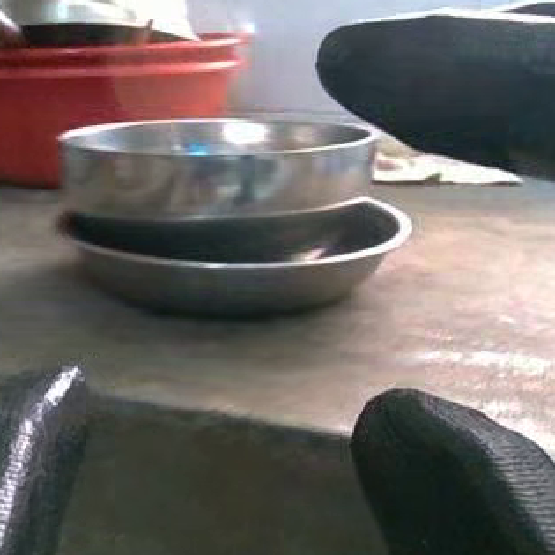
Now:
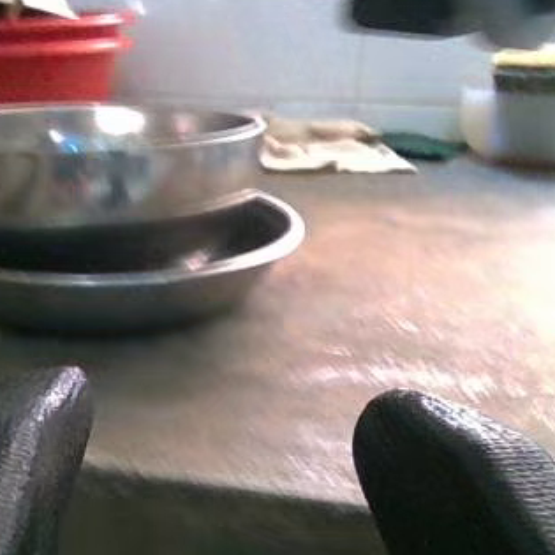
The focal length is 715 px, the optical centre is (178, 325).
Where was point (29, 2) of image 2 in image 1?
[157, 27]
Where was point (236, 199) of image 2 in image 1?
[347, 202]
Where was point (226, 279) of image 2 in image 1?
[337, 272]
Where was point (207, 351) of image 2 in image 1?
[321, 332]
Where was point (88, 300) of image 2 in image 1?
[221, 282]
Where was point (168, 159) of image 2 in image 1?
[290, 165]
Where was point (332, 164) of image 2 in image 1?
[436, 176]
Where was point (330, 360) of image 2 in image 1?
[432, 343]
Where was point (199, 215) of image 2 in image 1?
[315, 214]
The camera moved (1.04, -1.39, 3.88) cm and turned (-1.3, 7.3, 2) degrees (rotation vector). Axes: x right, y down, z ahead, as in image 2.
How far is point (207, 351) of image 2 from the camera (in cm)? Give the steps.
In image 1: (321, 332)
Lens distortion: small
Without the rotation = (321, 332) rotated by (1.3, -7.3, -2) degrees = (228, 312)
Parallax in y = 312 - 351 = -39 px
Pixels from centre = 312 - 325 = -13 px
Depth = (focal length · move down - pixels from centre · move ahead) / parallax = (715 · (-1.39) - (-13) · 3.88) / (-39) = (-993.85 - (-50.44)) / (-39) = -943.41 / (-39) = 24.2 cm
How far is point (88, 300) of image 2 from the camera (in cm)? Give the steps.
In image 1: (221, 282)
Lens distortion: small
Without the rotation = (221, 282) rotated by (1.3, -7.3, -2) degrees = (128, 266)
Parallax in x = 128 - 88 = 40 px
Pixels from centre = 128 - 178 = -50 px
Depth = (focal length · move right - pixels from centre · move ahead) / parallax = (715 · 1.04 - (-50) · 3.88) / 40 = (743.6 - (-194)) / 40 = 937.6 / 40 = 23.4 cm
